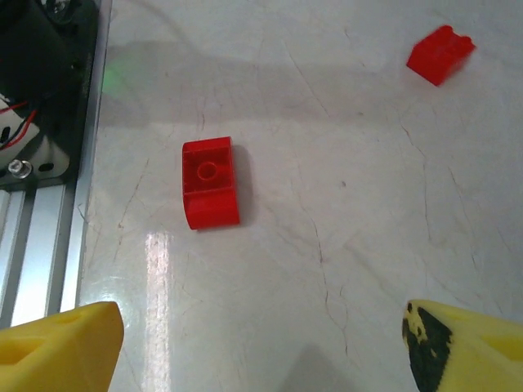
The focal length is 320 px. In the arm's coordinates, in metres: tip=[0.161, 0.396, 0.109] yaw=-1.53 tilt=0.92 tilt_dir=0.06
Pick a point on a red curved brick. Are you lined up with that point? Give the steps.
Red curved brick: at (210, 182)
Going straight down, the gripper lands at: (267, 336)
Gap right in the image ≈ -0.034 m
Gap up in the image ≈ 0.087 m
Image right, in the arm's axes = (cos(yaw), sin(yaw)) = (cos(-1.53), sin(-1.53)) = (0.041, -0.999)
Image up, in the arm's axes = (-sin(yaw), cos(yaw)) = (0.999, 0.041)
Move = gap right · image right + gap up · image up = -0.034 · (0.041, -0.999) + 0.087 · (0.999, 0.041) = (0.086, 0.038) m
Target = tip + move = (0.161, 0.396) + (0.086, 0.038) = (0.247, 0.434) m
Length of the move = √(0.086² + 0.038²) = 0.094 m
Lined up (within 0.02 m)? 0.094 ≥ 0.02, so no
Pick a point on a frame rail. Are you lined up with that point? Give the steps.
Frame rail: at (41, 237)
Going straight down, the gripper lands at: (267, 336)
Gap right in the image ≈ -0.150 m
Gap up in the image ≈ 0.061 m
Image right, in the arm's axes = (cos(yaw), sin(yaw)) = (cos(-1.53), sin(-1.53)) = (0.041, -0.999)
Image up, in the arm's axes = (-sin(yaw), cos(yaw)) = (0.999, 0.041)
Move = gap right · image right + gap up · image up = -0.150 · (0.041, -0.999) + 0.061 · (0.999, 0.041) = (0.055, 0.152) m
Target = tip + move = (0.161, 0.396) + (0.055, 0.152) = (0.216, 0.548) m
Length of the move = √(0.055² + 0.152²) = 0.162 m
Lined up (within 0.02 m)? 0.162 ≥ 0.02, so no
